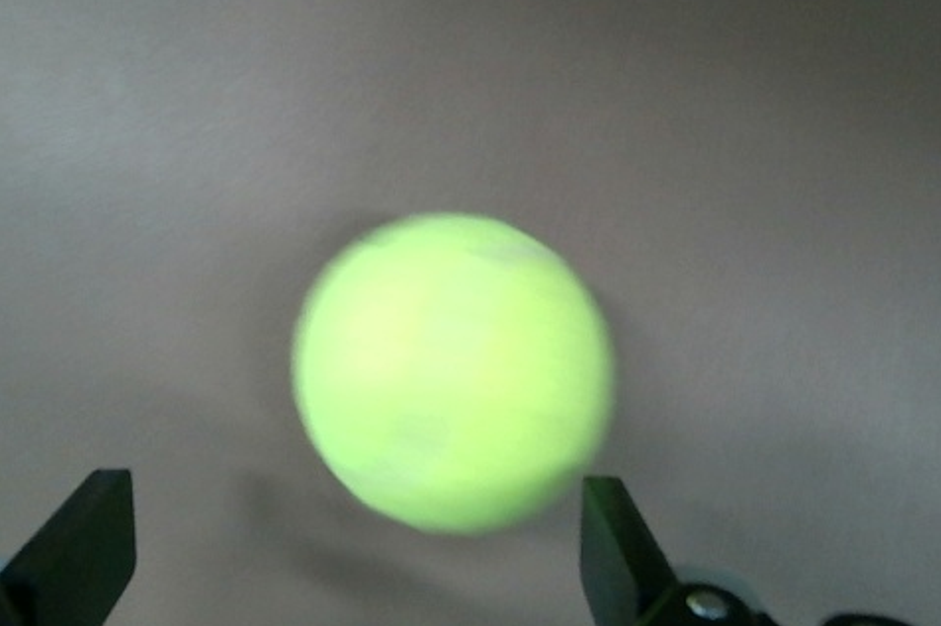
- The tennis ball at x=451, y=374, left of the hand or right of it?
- right
